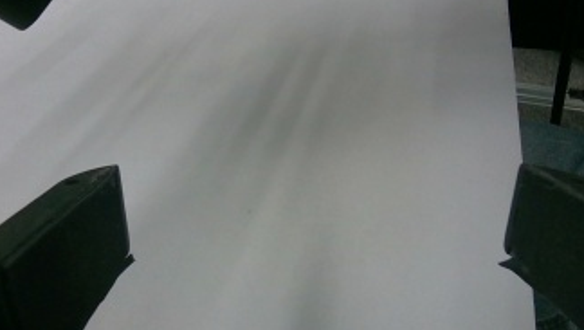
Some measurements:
how much deeper in the frame is the spot at pixel (x=136, y=13) than the spot at pixel (x=500, y=307)
A: 0.659m B: 0.355m C: 0.191m D: 1.227m
=> C
What's the depth of the spot at pixel (x=27, y=168) in this frame?
A: 0.249m B: 0.150m C: 0.090m D: 0.416m
=> A
Can you measure the spot at pixel (x=27, y=168) to the spot at pixel (x=500, y=307)?
A: 1.191m B: 0.582m C: 0.284m D: 0.139m
=> C
distance camera the spot at pixel (x=473, y=109)
A: 0.548m B: 0.072m C: 0.279m D: 0.142m
=> C
Report the depth value at the spot at pixel (x=507, y=289).
A: 0.195m B: 0.287m
=> A
